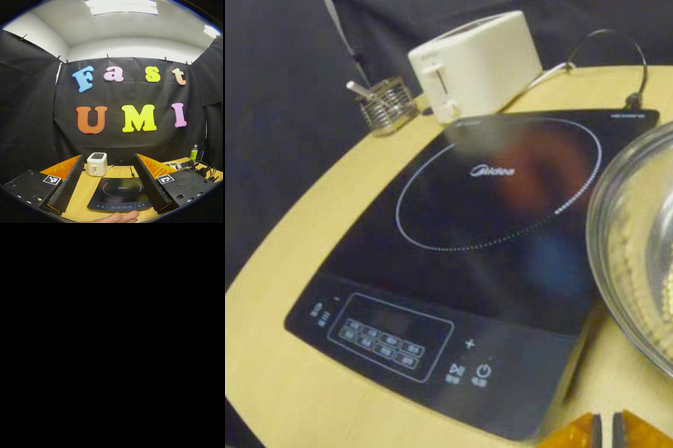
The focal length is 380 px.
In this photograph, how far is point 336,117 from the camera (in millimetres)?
876

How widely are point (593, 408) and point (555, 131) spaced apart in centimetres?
29.2

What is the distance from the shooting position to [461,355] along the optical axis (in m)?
0.208

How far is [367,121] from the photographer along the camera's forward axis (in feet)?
2.233

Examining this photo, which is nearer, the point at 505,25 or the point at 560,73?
the point at 505,25

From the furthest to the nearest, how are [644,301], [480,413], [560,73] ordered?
1. [560,73]
2. [644,301]
3. [480,413]

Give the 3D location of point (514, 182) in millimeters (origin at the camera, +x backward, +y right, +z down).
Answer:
(-317, 54, -39)

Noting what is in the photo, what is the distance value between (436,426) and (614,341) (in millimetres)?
141

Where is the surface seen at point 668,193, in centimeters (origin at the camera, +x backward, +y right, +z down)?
(-25.0, 16.3, -3.0)

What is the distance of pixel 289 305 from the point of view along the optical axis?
0.417m

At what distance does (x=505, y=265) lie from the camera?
24.7 centimetres

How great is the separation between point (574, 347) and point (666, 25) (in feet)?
2.390

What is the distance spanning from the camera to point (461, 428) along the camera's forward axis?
0.219 metres

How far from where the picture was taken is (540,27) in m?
0.706

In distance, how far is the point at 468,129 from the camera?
17.38 inches

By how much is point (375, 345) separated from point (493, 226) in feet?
0.427

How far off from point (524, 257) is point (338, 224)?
326mm

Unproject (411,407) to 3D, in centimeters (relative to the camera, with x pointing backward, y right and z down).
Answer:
(-24.8, -3.9, 14.6)

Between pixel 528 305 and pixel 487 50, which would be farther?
pixel 487 50

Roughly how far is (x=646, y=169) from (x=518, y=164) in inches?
4.77

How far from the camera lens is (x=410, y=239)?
31.4 cm

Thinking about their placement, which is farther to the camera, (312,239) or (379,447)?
(312,239)

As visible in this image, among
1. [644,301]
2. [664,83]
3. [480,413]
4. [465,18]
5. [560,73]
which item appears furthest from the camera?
[465,18]
